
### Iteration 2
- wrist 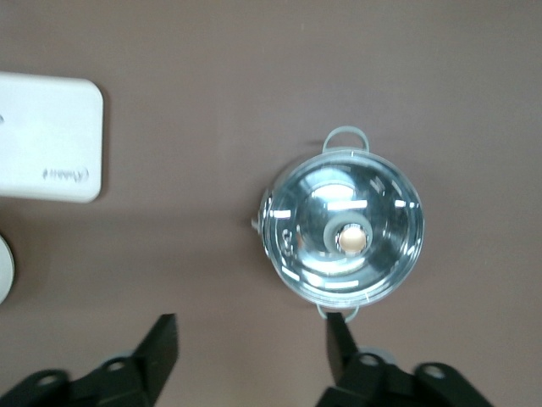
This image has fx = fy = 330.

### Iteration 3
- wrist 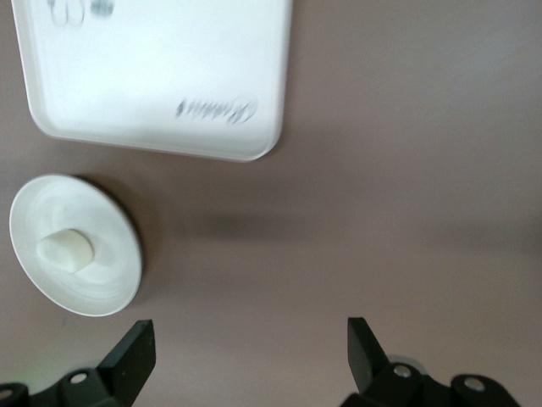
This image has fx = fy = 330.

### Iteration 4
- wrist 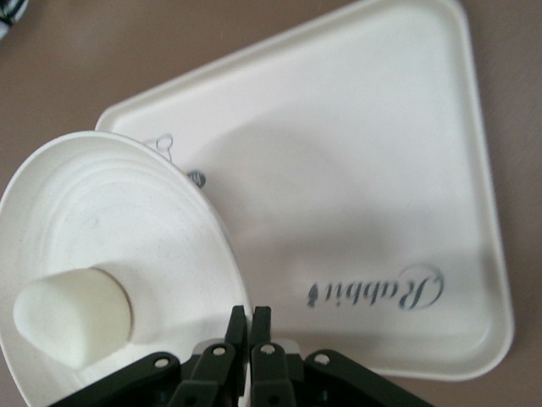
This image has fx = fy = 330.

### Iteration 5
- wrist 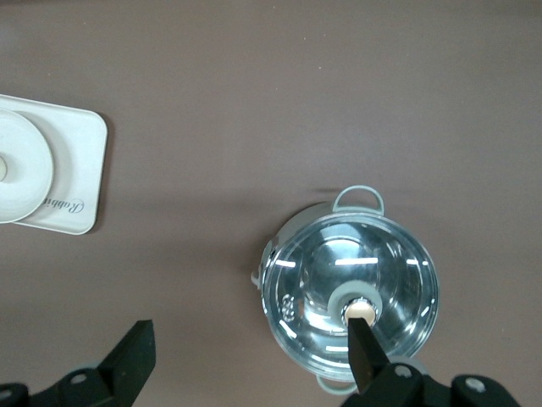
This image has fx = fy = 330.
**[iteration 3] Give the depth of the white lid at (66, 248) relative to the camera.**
around 16 inches

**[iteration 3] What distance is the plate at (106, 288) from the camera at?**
around 17 inches

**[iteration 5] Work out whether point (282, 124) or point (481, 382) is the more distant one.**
point (282, 124)

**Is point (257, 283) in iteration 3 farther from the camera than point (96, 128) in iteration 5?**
no

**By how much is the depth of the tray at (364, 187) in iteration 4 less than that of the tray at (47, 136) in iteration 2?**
16 inches

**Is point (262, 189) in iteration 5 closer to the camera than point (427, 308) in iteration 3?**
no

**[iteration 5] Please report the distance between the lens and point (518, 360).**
around 23 inches

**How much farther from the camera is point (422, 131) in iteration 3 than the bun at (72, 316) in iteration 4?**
5 inches

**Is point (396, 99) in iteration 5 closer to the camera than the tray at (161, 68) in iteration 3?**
no

